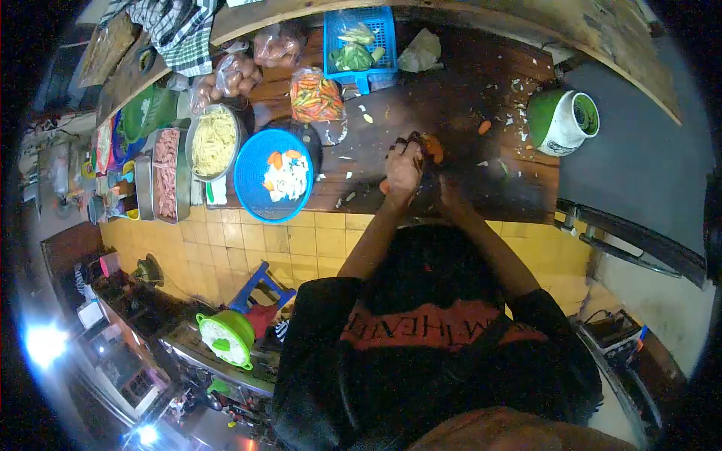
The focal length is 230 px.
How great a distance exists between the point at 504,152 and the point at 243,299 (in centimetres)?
152.8

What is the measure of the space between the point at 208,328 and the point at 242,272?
0.672 meters

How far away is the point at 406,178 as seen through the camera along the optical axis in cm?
48.7

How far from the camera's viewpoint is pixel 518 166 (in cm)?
54.4

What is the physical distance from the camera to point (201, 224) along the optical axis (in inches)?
61.13

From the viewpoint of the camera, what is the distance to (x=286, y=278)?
1547 mm

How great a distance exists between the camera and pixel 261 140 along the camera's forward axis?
0.530m

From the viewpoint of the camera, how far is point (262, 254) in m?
1.536

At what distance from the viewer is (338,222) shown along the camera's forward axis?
4.709ft

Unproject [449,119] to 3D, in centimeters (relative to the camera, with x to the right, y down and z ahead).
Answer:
(20.7, -27.6, 52.8)

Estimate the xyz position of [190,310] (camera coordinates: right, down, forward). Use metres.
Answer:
(-1.374, 0.647, 1.307)

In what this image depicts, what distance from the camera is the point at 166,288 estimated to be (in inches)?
69.37

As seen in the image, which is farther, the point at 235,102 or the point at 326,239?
the point at 326,239

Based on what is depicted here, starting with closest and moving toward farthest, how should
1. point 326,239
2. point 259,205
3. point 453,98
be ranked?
1. point 453,98
2. point 259,205
3. point 326,239

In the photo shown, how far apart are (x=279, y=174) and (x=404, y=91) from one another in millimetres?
408

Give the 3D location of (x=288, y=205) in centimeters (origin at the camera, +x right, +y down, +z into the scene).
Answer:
(-22.6, -6.2, 62.6)

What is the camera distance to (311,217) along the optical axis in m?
1.465

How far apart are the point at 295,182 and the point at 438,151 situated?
1.280 ft

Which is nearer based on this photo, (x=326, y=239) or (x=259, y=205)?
(x=259, y=205)

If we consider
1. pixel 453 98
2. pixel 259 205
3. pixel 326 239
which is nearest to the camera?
pixel 453 98

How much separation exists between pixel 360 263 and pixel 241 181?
38.7cm

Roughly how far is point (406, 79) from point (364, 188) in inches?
12.60
